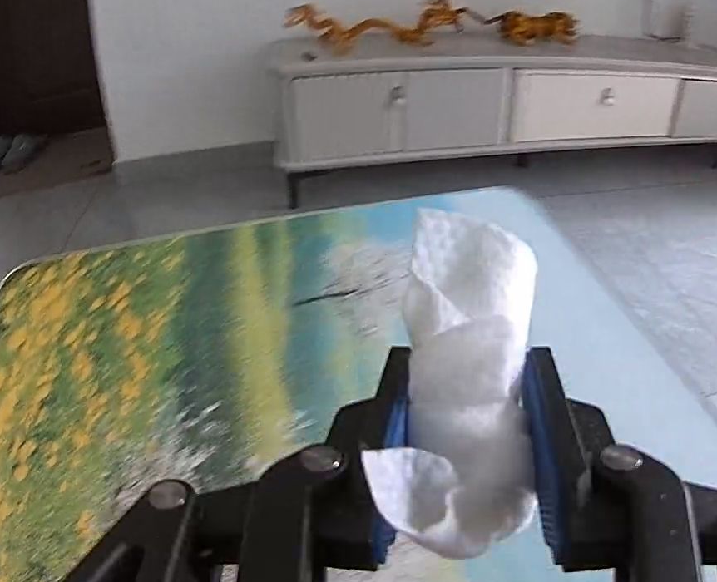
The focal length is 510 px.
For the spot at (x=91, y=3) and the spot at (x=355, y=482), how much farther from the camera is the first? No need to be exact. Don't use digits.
One hundred sixteen centimetres.

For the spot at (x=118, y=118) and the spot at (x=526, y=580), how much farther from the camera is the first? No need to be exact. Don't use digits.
One hundred twenty-seven centimetres.

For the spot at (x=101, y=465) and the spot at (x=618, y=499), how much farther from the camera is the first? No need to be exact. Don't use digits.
Twenty-three centimetres.

